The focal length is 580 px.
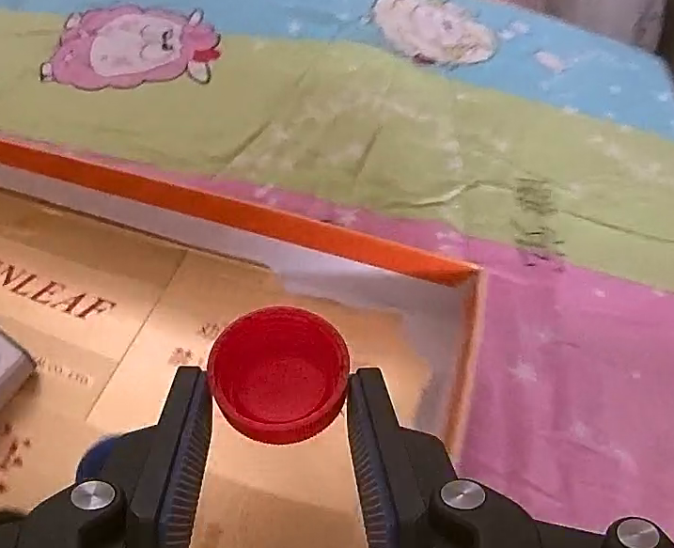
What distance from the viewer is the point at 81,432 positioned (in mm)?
173

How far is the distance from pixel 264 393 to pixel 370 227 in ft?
0.448

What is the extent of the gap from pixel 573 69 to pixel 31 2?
1.325 feet

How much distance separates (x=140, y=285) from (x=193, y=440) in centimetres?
12.8

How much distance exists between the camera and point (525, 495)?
18.2 centimetres

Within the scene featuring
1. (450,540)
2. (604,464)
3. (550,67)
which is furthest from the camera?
(550,67)

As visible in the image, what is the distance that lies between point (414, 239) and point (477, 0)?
10.34 inches

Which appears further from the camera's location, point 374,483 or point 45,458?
point 45,458

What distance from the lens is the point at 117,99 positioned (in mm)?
293

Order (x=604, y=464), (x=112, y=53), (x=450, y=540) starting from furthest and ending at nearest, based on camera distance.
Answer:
(x=112, y=53) > (x=604, y=464) > (x=450, y=540)

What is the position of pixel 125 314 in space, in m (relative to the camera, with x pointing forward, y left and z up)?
(0.205, 0.078, -0.016)

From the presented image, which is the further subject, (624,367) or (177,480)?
(624,367)

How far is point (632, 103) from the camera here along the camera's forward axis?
342 millimetres

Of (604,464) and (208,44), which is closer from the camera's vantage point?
(604,464)

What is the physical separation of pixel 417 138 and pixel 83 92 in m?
0.187

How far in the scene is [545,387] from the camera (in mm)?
209

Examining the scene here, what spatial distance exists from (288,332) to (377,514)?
0.172 ft

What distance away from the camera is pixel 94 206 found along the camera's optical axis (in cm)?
22.6

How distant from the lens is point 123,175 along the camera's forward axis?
209mm

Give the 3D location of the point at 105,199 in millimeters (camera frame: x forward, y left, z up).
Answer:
(221, 94, 30)

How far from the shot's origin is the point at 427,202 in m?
0.262

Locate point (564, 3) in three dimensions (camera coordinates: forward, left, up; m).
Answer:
(1.111, -0.515, 0.582)

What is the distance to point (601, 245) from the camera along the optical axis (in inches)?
10.15
